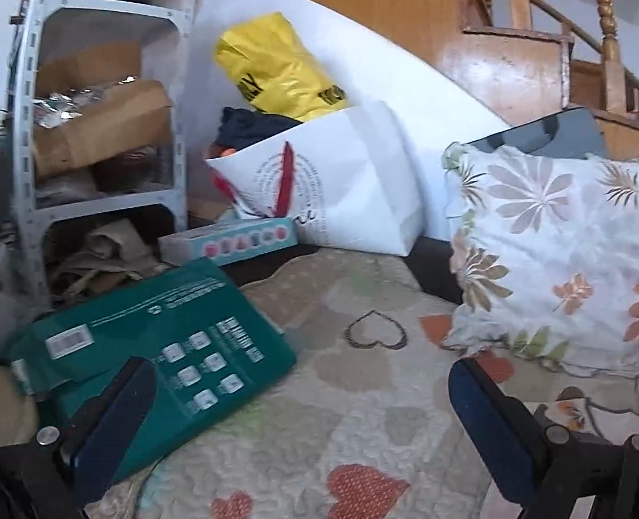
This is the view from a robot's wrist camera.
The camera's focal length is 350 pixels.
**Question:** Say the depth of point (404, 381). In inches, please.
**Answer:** about 17.9 inches

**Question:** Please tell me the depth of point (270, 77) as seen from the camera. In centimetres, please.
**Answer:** about 62.9 centimetres

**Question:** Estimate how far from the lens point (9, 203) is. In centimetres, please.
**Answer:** about 45.8 centimetres

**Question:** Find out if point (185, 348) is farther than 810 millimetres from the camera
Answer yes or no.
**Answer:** no

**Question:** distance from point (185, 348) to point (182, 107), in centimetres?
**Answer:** about 58.1 centimetres

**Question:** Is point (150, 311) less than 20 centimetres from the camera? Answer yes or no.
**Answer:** no

